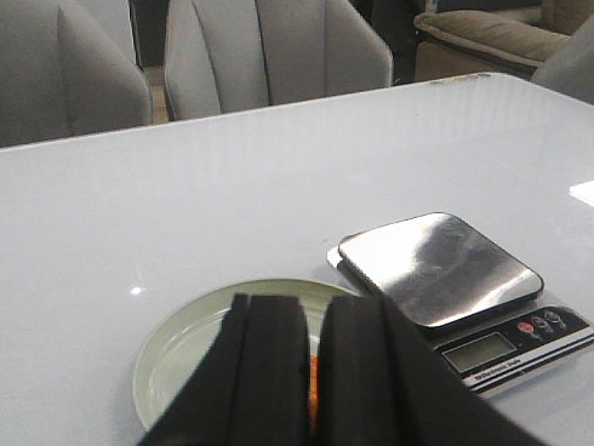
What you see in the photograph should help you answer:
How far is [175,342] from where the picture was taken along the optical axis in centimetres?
46.5

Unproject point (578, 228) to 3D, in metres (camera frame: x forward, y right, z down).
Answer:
(0.642, 0.306, 0.006)

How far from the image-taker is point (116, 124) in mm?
1068

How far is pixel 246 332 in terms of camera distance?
3.92 inches

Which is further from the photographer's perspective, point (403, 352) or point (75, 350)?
point (75, 350)

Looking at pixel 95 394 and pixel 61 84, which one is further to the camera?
pixel 61 84

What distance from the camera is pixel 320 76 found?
1.264m

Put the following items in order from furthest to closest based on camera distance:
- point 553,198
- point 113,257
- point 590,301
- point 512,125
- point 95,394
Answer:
1. point 512,125
2. point 553,198
3. point 113,257
4. point 590,301
5. point 95,394

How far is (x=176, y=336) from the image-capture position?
469 mm

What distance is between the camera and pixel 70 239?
623mm

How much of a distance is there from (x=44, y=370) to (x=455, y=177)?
51.2cm

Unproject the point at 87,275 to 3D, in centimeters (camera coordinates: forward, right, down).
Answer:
(56.9, -19.6, 4.9)

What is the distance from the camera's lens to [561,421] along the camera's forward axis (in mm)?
421

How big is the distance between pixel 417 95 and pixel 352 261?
58.3 centimetres

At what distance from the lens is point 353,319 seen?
10.7cm

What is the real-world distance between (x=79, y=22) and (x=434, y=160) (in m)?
0.679

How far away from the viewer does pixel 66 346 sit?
1.592 feet

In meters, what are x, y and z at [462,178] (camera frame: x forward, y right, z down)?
(0.744, 0.209, -0.056)

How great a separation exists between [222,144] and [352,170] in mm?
194

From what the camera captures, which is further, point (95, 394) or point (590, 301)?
point (590, 301)

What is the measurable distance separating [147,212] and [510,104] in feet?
2.078

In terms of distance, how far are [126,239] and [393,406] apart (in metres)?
0.569

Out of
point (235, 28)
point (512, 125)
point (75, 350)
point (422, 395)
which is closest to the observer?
point (422, 395)
